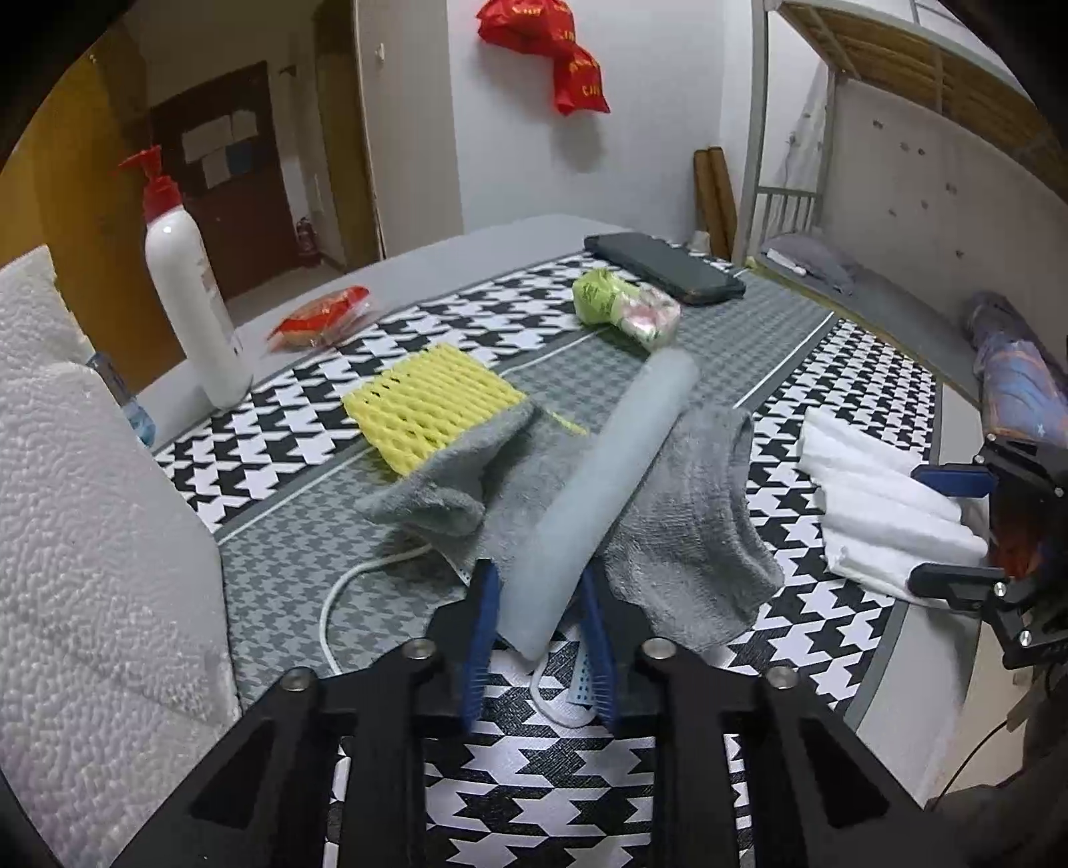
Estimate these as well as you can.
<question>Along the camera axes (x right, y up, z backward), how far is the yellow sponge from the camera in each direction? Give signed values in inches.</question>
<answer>(-1.8, 1.3, -7.3)</answer>
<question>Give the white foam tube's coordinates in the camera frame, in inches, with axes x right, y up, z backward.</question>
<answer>(0.1, -1.0, -4.2)</answer>
